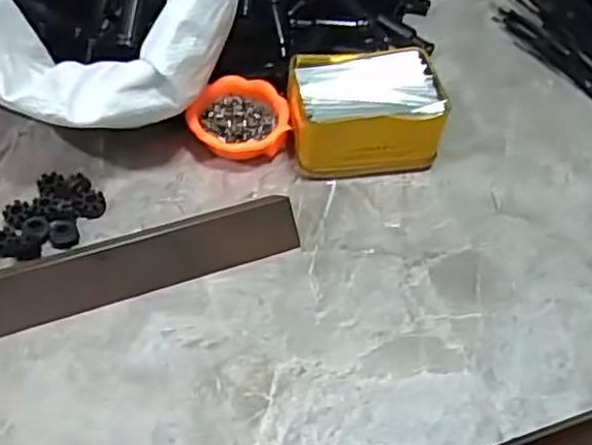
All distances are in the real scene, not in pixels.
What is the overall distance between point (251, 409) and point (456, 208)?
0.226 m

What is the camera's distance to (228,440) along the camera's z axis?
1.266 ft

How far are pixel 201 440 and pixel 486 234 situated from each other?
257 mm

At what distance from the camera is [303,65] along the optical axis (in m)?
0.523

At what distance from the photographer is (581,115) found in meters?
0.596

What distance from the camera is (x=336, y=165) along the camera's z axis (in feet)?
1.664

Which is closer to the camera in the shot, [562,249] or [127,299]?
[127,299]

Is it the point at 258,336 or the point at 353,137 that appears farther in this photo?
the point at 353,137

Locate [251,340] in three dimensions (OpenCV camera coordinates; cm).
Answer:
(-2.9, 7.6, 42.7)

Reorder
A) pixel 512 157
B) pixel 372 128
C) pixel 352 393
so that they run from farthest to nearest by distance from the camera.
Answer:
pixel 512 157 → pixel 372 128 → pixel 352 393

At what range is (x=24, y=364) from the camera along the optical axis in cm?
40.4

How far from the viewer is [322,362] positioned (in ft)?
1.384

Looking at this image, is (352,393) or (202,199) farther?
(202,199)

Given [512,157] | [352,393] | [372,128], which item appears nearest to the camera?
[352,393]

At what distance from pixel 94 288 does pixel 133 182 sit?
0.103 meters

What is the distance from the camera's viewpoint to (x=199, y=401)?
399mm

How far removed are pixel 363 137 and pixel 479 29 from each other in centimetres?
25.1

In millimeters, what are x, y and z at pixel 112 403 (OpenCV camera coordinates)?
(-109, 108, 393)

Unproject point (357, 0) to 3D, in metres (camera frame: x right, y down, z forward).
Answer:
(0.055, -0.199, 0.612)

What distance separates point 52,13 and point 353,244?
28.8 centimetres

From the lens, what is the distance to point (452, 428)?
1.314 feet

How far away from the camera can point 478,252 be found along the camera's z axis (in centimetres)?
49.0

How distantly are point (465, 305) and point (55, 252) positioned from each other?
0.283 m
